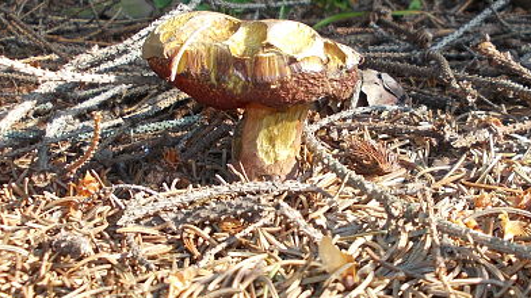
1. Edge to edge, how wide is the mushroom stem at <270, 140>?
[A] 1 inch [B] 3 inches [C] 2 inches
A
2. So how long's the mushroom cap at <251, 60>?
[A] 1 inch [B] 3 inches [C] 2 inches
B
3. Say the depth of the mushroom cap at <251, 60>.
[A] 10 inches [B] 19 inches
A
